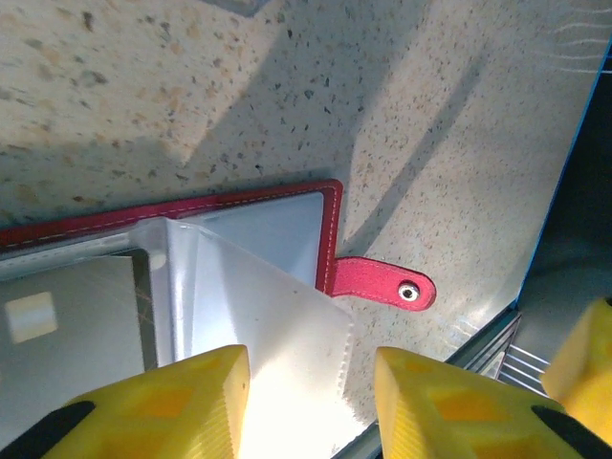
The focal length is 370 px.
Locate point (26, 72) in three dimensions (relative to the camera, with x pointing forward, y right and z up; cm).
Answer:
(7.7, -5.8, 3.3)

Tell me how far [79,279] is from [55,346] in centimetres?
1.8

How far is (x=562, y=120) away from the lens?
1.335 feet

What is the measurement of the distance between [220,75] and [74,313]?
75mm

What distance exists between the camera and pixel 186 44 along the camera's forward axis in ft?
0.321

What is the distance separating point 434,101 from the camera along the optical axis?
19.8 centimetres

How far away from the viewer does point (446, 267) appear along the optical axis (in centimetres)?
29.2

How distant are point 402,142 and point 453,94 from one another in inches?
2.07

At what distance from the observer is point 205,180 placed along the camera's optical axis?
115 millimetres

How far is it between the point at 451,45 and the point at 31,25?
184 mm

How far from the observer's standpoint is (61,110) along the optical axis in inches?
3.27

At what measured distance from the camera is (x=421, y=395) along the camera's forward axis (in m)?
0.066

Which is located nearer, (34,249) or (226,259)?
(34,249)

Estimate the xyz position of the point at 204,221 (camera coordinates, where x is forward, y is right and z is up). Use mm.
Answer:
(114, -31, 2)

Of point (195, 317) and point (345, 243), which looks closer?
point (195, 317)

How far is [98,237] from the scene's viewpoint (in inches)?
3.75

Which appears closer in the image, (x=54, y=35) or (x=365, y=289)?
(x=54, y=35)
